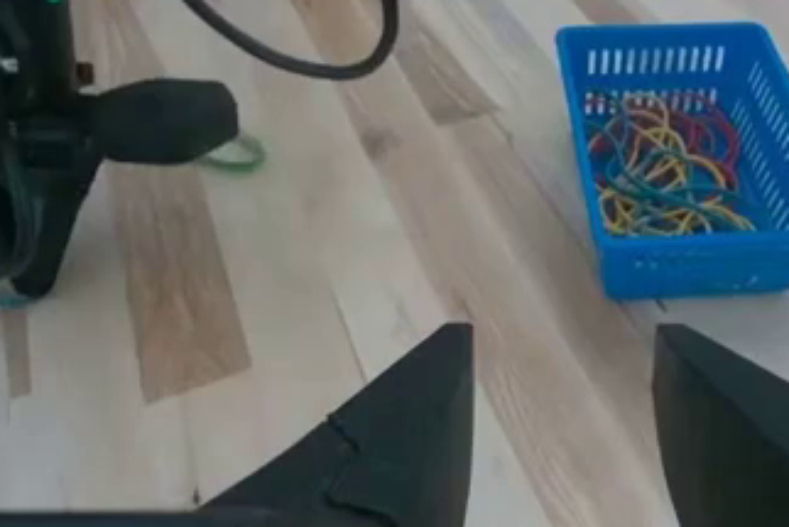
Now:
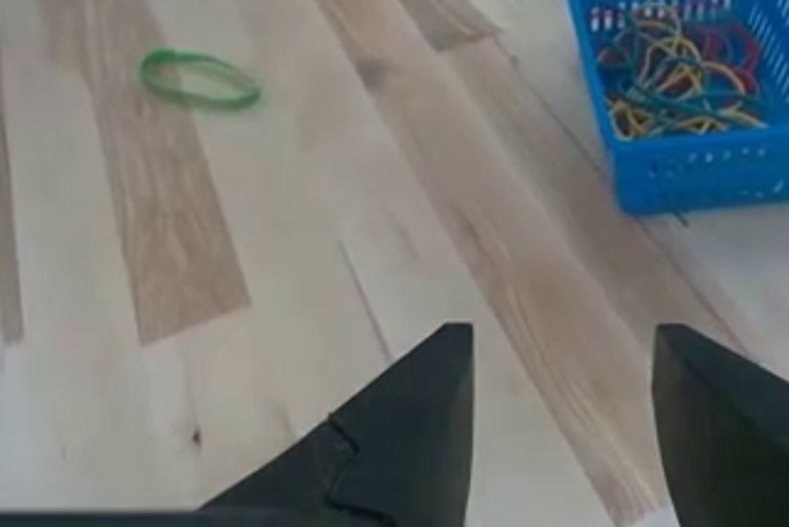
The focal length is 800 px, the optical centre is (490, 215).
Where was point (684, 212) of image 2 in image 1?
[664, 298]
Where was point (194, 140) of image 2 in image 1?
[202, 200]
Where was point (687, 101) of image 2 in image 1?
[671, 192]
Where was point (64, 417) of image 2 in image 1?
[68, 472]
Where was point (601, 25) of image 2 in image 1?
[594, 111]
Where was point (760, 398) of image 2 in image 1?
on the gripper
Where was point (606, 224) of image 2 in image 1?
[591, 307]
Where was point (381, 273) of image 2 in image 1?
[377, 343]
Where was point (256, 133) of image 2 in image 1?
[261, 196]
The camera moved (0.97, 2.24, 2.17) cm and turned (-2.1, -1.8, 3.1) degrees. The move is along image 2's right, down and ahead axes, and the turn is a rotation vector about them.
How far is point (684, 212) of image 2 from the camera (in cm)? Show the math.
Match in image 1: (664, 298)
Lens distortion: small
With the camera's turn undone = (664, 298) rotated by (2.1, 1.8, -3.1) degrees = (693, 259)
Shift in y = 259 − 212 = 47 px
Pixels from centre = 259 − 215 = 44 px
Depth = (focal length × move down − pixels from centre × move ahead) / shift = (800 × 2.24 − 44 × 2.17) / 47 = (1792 − 95.48) / 47 = 1696.52 / 47 = 36.1 cm
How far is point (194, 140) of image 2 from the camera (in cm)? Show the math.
Match in image 1: (202, 200)
Lens distortion: small
With the camera's turn undone = (202, 200) rotated by (2.1, 1.8, -3.1) degrees = (229, 186)
Shift in y = 186 − 140 = 46 px
Pixels from centre = 186 − 215 = -29 px
Depth = (focal length × move down − pixels from centre × move ahead) / shift = (800 × 2.24 − (-29) × 2.17) / 46 = (1792 − (-62.93)) / 46 = 1854.93 / 46 = 40.3 cm
